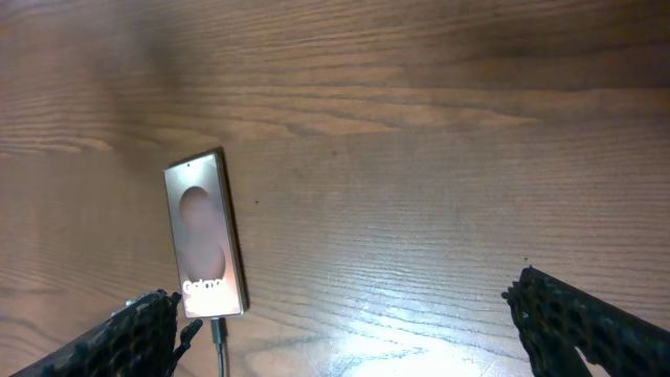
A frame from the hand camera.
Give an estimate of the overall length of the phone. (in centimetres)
I'd guess 16.3 centimeters.
